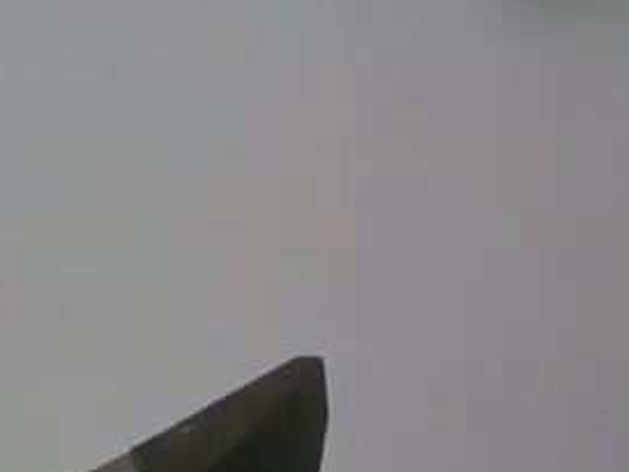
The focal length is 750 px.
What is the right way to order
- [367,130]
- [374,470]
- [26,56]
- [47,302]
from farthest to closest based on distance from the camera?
[26,56] → [47,302] → [367,130] → [374,470]

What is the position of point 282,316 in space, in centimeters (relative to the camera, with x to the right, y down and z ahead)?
(-0.8, 2.3, 21.6)

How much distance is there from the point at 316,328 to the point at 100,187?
8.5 centimetres

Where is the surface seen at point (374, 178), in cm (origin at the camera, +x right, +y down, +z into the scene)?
(1.8, -1.6, 21.4)

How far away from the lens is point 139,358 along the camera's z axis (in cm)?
23.0

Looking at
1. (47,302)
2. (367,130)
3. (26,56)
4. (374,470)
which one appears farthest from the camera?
(26,56)

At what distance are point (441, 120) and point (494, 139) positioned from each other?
0.016 m

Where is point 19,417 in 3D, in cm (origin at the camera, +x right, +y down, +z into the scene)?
(-8.5, 5.4, 24.0)

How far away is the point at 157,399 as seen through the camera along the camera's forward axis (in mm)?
225

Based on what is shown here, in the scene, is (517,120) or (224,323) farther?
(224,323)

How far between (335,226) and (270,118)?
0.040 metres

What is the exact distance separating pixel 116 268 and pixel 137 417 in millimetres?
45

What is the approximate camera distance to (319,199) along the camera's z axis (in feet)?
0.718

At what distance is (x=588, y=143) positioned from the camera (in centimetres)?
19.2

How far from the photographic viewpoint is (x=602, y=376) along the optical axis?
7.03 inches

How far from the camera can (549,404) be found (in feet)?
0.599

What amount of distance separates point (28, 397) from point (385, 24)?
153 millimetres

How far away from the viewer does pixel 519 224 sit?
195mm

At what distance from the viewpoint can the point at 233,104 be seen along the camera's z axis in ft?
0.774

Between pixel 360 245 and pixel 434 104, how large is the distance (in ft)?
0.148

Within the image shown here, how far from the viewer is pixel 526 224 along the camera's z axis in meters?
0.194

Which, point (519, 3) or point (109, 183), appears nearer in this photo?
point (519, 3)
